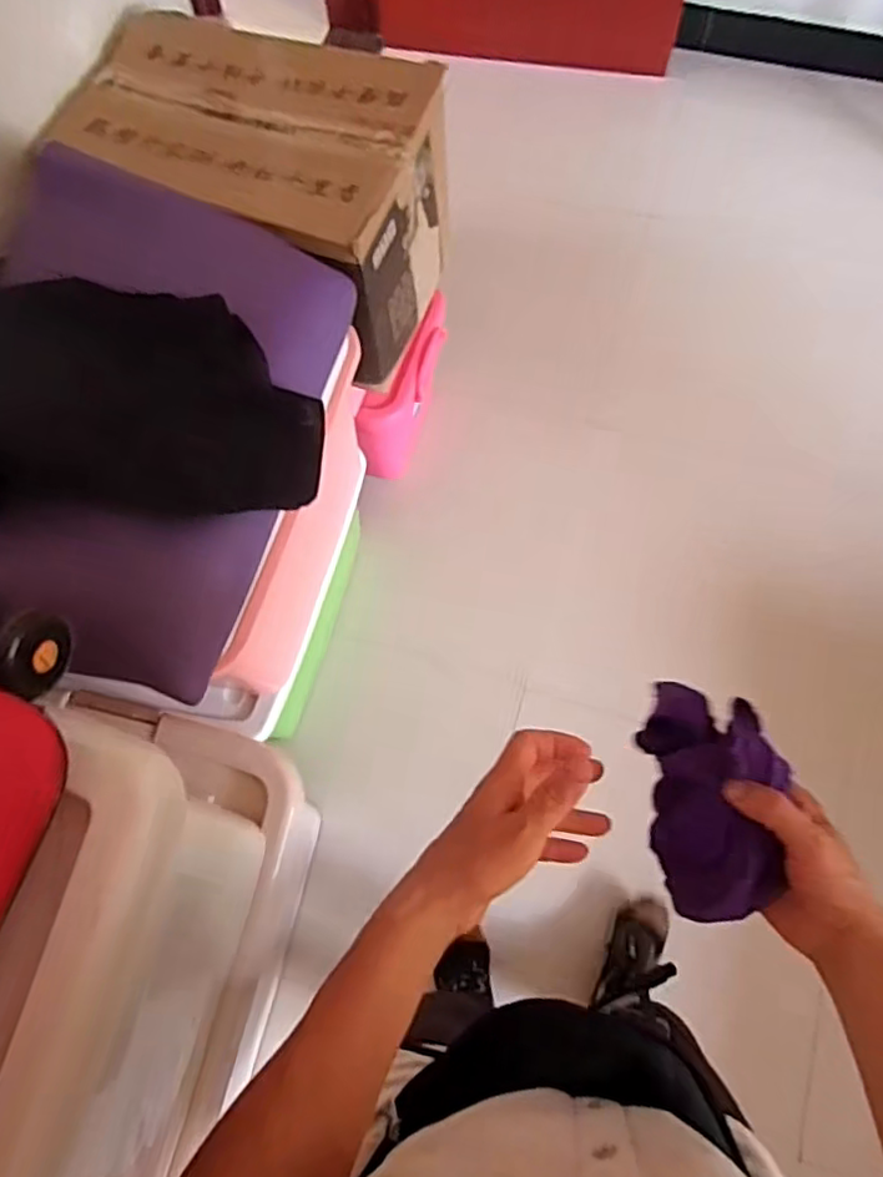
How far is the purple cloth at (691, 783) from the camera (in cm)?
47.8
